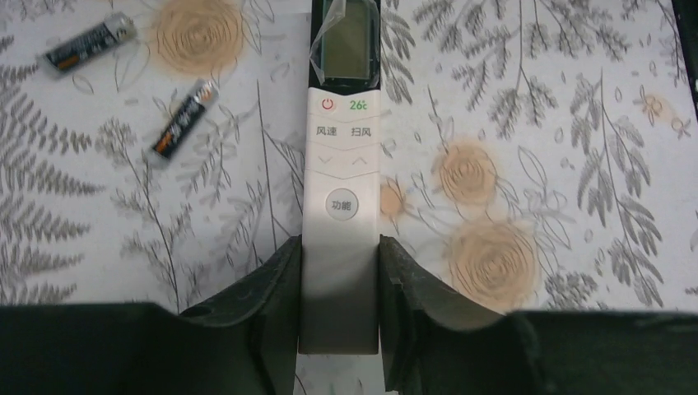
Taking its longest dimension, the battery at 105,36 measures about four centimetres.
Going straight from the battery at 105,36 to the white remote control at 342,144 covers twelve centimetres.
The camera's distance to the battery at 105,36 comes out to sixteen centimetres.
